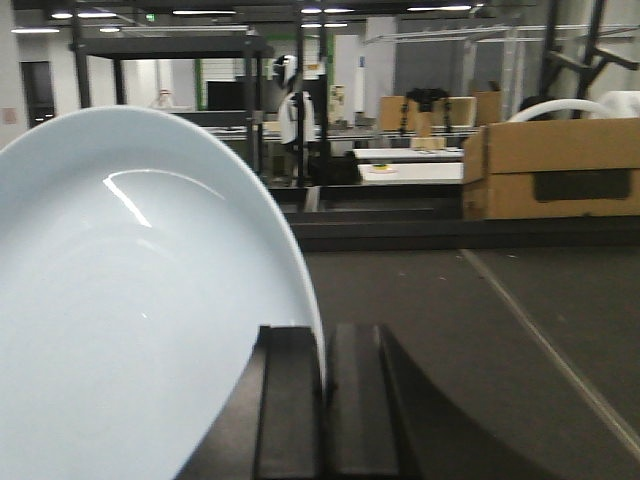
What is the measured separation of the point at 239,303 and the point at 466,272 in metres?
1.03

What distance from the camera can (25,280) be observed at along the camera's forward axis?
0.607 feet

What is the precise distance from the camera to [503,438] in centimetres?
61.9

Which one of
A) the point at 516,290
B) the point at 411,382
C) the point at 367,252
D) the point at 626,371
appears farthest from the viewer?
the point at 367,252

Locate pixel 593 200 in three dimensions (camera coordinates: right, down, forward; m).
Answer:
(0.733, -0.062, 1.335)

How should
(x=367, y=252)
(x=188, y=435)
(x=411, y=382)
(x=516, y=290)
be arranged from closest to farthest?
1. (x=411, y=382)
2. (x=188, y=435)
3. (x=516, y=290)
4. (x=367, y=252)

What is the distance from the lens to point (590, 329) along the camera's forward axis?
2.819 ft

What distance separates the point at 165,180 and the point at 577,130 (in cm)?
132.1

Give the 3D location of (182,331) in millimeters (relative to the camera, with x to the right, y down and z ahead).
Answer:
(-46, 37, 169)

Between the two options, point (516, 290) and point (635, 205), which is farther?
point (635, 205)

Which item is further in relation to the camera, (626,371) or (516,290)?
(516,290)

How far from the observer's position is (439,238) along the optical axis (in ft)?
4.36

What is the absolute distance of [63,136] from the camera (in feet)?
0.61

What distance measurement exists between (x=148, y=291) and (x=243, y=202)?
4.8 cm

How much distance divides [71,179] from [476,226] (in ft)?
3.98

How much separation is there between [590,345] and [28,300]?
33.53 inches

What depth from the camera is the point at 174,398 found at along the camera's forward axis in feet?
0.54

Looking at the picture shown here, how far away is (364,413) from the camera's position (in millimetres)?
84

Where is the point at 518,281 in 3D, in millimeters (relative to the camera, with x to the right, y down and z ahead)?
(428, 125, 1071)

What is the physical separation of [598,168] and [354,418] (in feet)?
4.73

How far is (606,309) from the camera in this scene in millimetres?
923

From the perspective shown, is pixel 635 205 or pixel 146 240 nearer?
pixel 146 240

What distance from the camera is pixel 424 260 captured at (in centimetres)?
122.9
